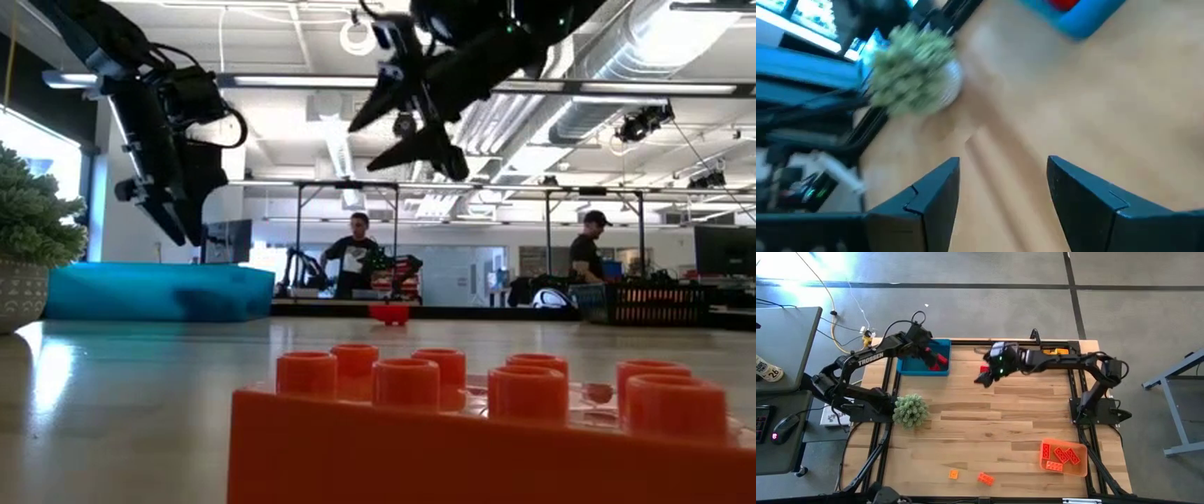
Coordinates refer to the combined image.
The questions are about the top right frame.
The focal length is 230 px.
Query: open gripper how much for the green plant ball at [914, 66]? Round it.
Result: Just about 11 cm.
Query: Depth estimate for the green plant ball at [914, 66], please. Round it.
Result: The green plant ball at [914, 66] sits about 32 cm away.
